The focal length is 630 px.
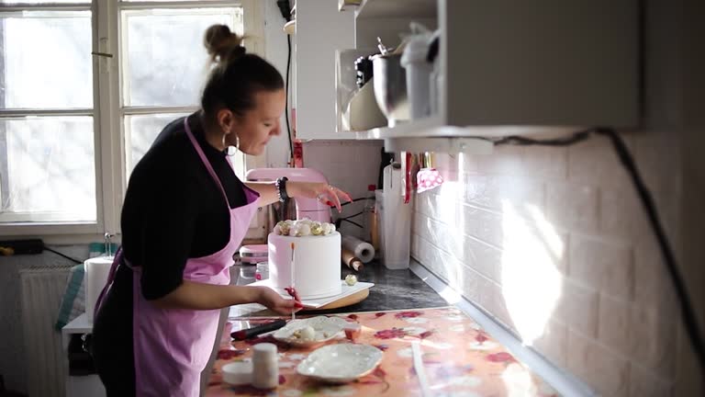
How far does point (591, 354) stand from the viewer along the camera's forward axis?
108 centimetres

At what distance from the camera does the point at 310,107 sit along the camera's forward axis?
7.89 feet

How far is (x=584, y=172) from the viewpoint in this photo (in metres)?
1.08

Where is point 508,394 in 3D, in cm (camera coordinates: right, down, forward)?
(28, 35, 114)

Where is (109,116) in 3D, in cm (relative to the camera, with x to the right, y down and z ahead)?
(-113, -38, 294)

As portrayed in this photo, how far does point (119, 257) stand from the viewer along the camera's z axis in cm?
160

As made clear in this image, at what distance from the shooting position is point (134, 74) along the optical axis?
301 cm

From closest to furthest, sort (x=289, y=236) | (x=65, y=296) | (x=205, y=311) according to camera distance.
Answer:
(x=205, y=311)
(x=289, y=236)
(x=65, y=296)

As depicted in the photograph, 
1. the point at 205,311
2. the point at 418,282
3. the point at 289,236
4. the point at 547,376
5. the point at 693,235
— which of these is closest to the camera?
the point at 693,235

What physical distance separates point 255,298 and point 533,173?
2.21ft

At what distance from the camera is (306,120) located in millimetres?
2406

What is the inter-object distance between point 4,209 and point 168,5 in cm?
125

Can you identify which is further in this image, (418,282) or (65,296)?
(65,296)

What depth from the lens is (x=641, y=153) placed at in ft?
2.99

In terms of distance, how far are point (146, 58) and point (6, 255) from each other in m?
1.14

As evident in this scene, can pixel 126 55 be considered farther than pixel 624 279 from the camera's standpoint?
Yes

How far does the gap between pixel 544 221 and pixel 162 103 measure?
89.1 inches

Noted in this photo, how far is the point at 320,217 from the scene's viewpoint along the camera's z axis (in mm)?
2594

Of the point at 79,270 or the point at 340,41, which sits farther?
the point at 79,270

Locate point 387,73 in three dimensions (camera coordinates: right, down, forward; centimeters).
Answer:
(7, -23, 117)

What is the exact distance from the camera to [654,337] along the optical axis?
0.90m

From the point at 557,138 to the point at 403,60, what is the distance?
0.34 metres

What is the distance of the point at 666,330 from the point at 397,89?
59 centimetres
